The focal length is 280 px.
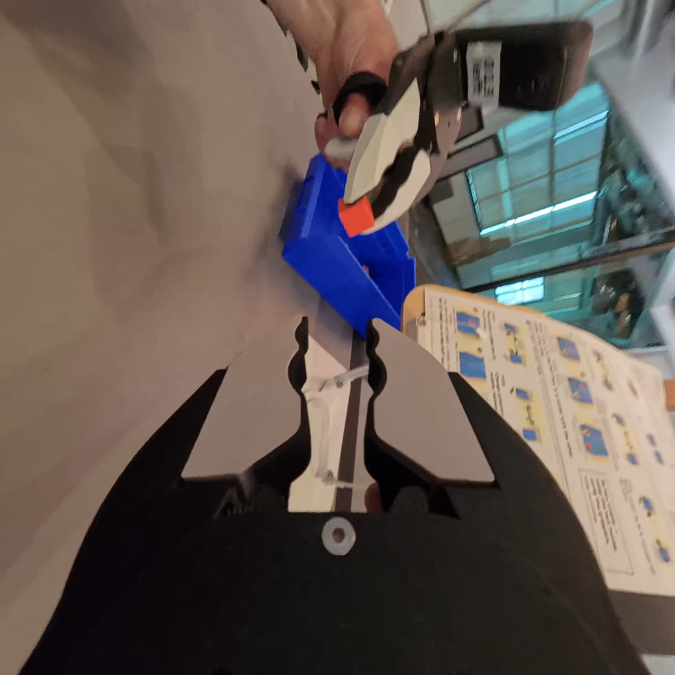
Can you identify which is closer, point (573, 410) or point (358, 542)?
point (358, 542)

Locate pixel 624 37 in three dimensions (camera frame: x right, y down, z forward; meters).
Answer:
(3.337, -3.484, 3.288)

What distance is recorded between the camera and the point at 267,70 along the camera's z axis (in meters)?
0.456

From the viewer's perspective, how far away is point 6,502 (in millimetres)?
162

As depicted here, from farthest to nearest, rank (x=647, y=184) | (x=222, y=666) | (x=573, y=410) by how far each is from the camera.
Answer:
(x=647, y=184) → (x=573, y=410) → (x=222, y=666)

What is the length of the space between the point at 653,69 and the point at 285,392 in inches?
211.78

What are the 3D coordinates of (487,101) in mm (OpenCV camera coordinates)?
(119, -187, 225)

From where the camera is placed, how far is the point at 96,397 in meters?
0.205

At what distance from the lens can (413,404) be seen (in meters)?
0.082

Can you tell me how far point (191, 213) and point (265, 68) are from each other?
338mm

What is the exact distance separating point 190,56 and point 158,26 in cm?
3.6

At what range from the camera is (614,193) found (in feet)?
14.184

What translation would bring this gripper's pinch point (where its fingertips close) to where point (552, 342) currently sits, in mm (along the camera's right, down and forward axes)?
(277, 15, 220)

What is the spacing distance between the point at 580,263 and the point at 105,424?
6.758ft

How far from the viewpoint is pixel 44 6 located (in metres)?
0.218

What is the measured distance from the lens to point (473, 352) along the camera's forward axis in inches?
13.08

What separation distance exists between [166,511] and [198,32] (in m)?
0.516

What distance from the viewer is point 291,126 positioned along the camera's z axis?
48.6cm

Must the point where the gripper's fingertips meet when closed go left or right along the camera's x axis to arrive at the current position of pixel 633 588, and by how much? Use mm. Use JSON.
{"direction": "right", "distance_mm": 261}

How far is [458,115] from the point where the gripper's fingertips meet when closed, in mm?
230

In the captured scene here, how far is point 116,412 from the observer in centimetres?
21.3

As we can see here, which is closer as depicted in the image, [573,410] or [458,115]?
[458,115]

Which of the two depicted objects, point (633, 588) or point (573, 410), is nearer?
point (633, 588)

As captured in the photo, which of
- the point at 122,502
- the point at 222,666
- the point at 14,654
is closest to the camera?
the point at 222,666

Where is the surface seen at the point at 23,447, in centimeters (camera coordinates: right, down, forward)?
(-19.0, 6.6, 17.1)

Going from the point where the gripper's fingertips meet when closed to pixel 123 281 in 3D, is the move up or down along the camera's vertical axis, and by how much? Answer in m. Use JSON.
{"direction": "up", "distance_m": 0.038}

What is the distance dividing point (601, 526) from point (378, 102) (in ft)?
1.377
